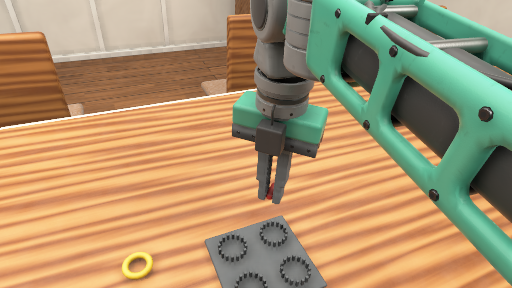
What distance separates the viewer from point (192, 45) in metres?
3.50

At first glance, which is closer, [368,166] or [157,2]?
[368,166]

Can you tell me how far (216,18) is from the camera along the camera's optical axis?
11.469 feet

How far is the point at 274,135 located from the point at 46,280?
510 mm

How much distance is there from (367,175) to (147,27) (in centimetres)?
304.2

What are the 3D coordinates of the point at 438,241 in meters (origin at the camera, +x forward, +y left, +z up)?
(0.696, -0.391, -0.209)

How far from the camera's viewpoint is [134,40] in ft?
10.75

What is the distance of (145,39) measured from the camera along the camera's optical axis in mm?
3316

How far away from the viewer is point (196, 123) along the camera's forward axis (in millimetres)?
1010

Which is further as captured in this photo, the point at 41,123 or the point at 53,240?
the point at 41,123

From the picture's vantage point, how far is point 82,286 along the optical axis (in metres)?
0.57

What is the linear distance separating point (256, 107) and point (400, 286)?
465mm

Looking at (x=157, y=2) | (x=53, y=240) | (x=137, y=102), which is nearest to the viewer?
(x=53, y=240)

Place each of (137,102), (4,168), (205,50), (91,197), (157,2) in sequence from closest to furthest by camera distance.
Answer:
1. (91,197)
2. (4,168)
3. (137,102)
4. (157,2)
5. (205,50)

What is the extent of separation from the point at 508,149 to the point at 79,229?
0.73 m

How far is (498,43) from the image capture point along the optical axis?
16.9cm

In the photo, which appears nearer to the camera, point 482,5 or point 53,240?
point 53,240

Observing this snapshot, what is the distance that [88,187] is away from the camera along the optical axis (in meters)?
0.76

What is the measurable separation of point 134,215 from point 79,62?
2940 millimetres

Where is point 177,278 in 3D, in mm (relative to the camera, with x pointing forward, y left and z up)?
(593, 143, -246)

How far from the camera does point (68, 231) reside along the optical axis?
0.66 m

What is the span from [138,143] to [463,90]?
0.88 meters

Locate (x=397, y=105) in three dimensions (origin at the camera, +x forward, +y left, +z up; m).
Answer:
(0.177, -0.077, 0.021)
